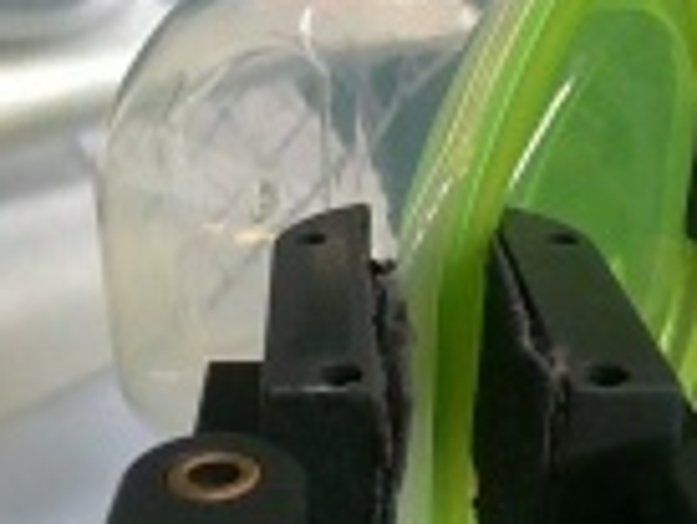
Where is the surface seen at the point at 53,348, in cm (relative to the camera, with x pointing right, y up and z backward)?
(-10.9, -3.2, -40.7)

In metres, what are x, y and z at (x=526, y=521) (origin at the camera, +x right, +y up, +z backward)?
(0.013, -0.019, -0.082)

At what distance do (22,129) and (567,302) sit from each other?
1.330 ft

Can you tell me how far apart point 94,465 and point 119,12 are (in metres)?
0.246

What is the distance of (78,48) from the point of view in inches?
20.22

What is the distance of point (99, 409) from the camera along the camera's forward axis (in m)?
0.421

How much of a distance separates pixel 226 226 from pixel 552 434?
0.324 feet

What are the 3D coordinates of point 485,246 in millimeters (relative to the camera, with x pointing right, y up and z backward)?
(13, 1, -107)

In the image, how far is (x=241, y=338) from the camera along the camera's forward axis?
0.553 feet

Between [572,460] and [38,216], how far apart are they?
0.388 metres

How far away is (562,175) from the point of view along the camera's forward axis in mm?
173

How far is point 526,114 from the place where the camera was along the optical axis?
0.357 ft

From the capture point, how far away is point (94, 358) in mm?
417

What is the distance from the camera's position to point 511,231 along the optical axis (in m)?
0.106

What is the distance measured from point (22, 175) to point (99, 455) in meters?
0.119

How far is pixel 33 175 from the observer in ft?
1.472

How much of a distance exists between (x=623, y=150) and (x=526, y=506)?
10.2 centimetres

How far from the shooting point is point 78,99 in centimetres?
49.4
